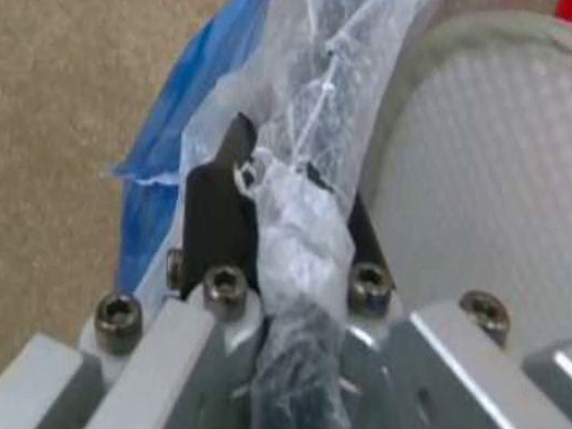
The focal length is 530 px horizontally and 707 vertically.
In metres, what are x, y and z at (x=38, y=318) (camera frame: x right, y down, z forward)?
(-0.181, 0.058, 0.376)

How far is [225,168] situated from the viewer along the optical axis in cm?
11.9

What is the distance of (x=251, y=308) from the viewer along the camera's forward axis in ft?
0.325

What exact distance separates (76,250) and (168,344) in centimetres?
35.5

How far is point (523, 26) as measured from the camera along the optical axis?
14.3 centimetres

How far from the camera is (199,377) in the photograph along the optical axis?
81 millimetres

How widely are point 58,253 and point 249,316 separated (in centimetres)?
34.4

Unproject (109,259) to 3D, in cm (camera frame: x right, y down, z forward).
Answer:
(-14.0, 2.7, 41.4)

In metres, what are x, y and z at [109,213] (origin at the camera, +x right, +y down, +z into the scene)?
(-0.145, 0.000, 0.426)

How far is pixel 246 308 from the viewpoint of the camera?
9.8cm

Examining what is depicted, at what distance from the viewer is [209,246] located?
0.106 metres

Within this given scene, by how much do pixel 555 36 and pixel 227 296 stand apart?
0.322 ft

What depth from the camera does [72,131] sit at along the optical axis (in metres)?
0.435

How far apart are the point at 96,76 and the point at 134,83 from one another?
0.035 m

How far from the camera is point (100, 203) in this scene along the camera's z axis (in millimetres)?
425

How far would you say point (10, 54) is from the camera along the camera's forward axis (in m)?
0.432
